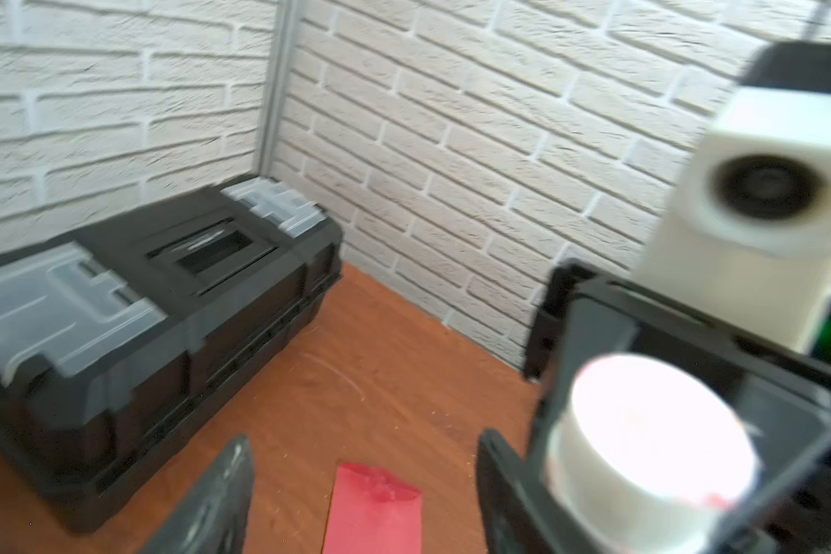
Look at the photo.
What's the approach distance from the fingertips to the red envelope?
Approx. 18.4 cm.
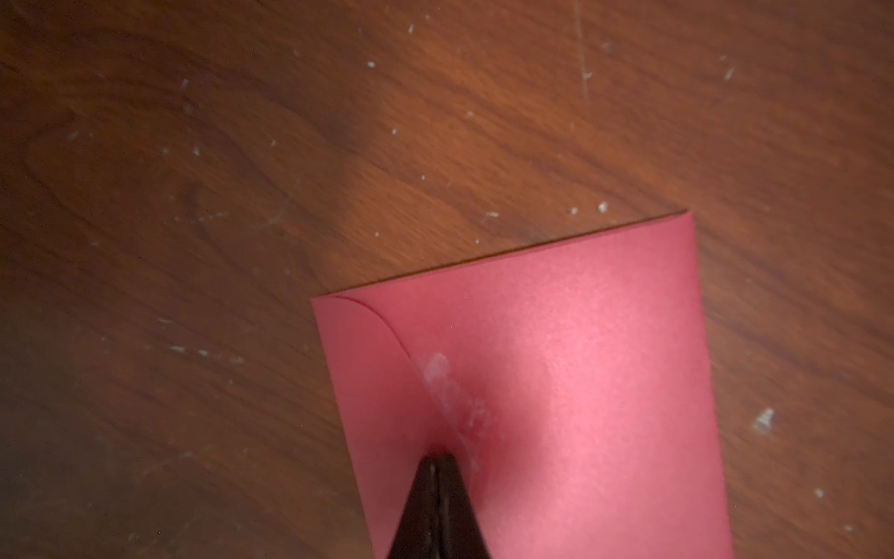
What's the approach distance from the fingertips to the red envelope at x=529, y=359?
Approx. 1.0 cm.
